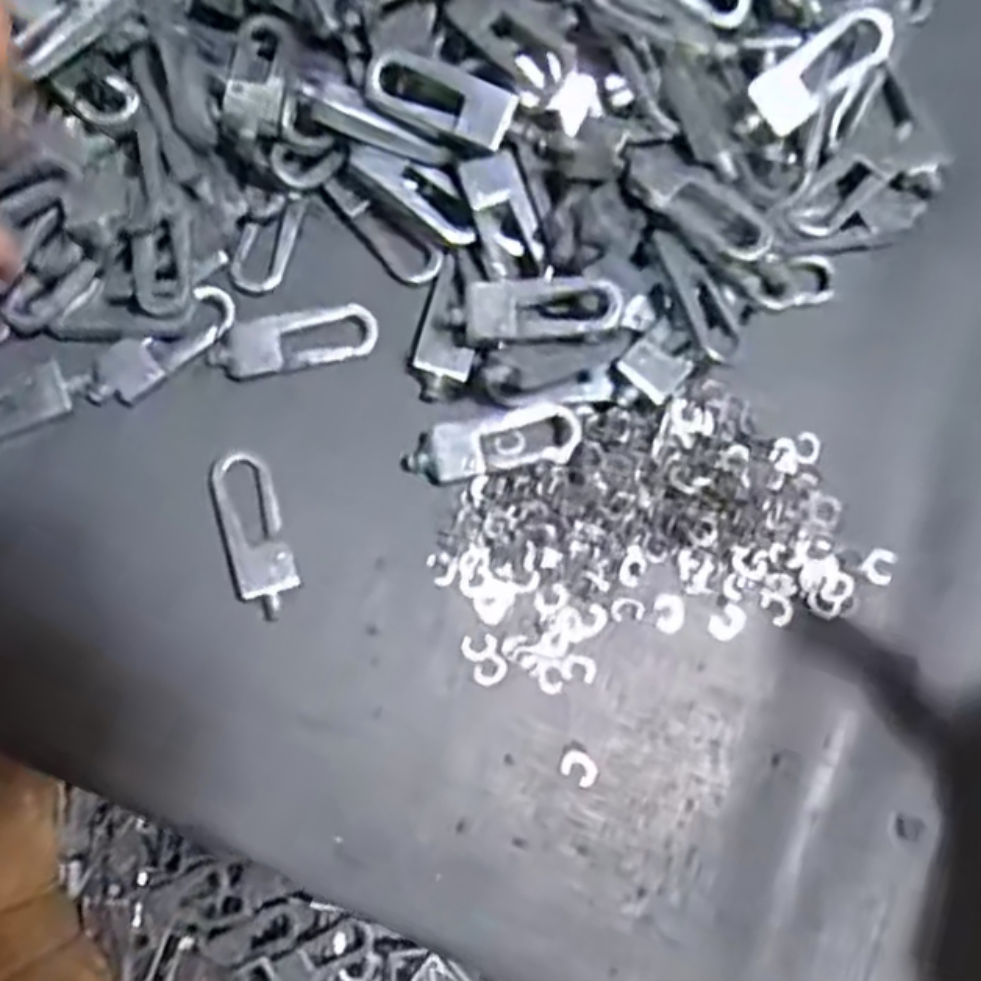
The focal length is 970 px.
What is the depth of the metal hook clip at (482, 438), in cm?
24.9
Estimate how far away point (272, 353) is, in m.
0.254
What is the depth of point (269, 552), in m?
0.242
